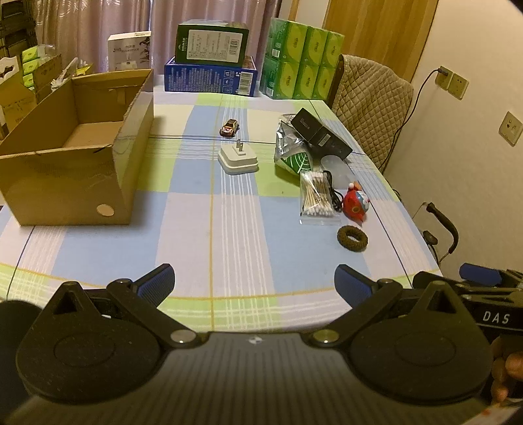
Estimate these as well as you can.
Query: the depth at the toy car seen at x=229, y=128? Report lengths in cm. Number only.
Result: 51.3
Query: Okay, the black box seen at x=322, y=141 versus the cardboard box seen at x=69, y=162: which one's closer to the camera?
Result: cardboard box
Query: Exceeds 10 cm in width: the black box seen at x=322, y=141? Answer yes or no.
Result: No
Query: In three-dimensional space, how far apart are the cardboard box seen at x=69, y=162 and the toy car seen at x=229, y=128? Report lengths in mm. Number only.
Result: 356
